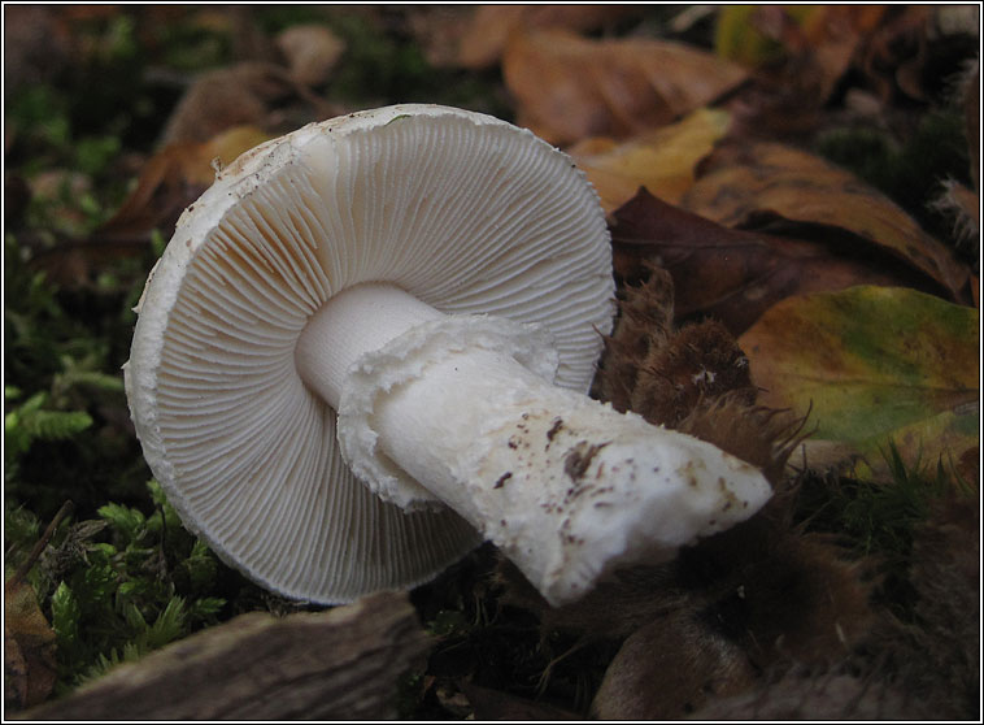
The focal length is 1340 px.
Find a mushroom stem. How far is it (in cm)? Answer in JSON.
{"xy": [514, 448], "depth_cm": 15.4}
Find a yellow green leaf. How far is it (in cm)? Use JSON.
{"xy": [651, 159], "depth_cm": 22.9}
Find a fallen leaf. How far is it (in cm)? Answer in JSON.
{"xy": [728, 263], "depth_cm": 19.1}
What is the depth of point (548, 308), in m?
0.194
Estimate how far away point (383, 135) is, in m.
0.158
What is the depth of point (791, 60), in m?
0.255
